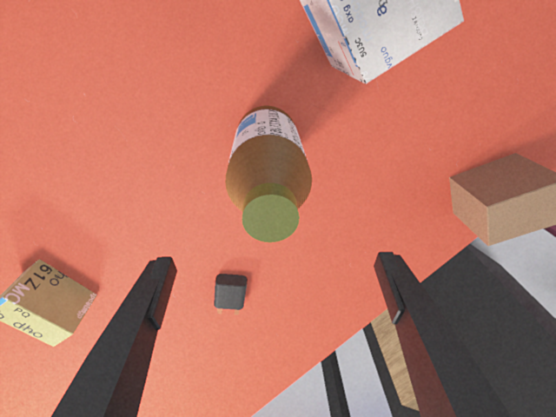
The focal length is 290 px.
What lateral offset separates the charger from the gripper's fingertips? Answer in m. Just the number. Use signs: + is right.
-0.054
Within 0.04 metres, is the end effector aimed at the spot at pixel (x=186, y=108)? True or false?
False.
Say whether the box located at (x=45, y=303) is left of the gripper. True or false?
True.
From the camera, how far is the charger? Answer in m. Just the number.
0.341
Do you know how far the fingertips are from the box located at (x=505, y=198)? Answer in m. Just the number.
0.235
